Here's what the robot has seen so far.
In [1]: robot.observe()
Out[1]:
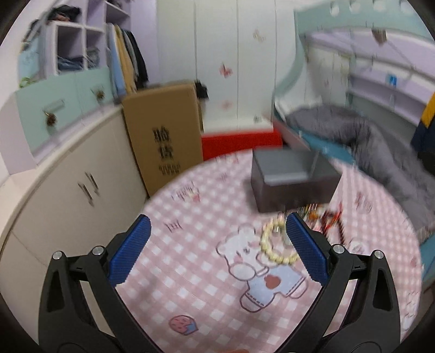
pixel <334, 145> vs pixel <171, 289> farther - Pixel <334, 145>
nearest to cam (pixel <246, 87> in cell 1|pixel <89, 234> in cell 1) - Pixel <89, 234> in cell 1
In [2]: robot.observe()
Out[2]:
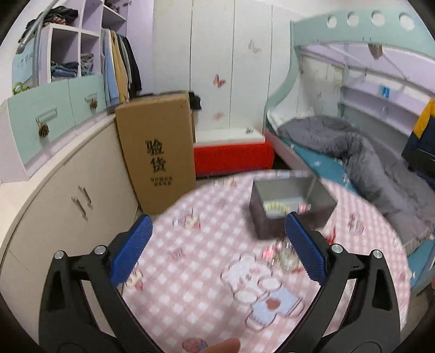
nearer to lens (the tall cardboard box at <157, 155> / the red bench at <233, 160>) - The tall cardboard box
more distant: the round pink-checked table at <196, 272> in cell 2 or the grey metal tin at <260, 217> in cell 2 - The grey metal tin
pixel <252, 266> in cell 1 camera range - 0.18 m
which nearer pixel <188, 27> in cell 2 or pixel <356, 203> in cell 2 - Pixel <356, 203> in cell 2
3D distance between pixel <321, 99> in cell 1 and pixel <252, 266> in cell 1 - 2.00 m
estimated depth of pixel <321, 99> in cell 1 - 1.55 m
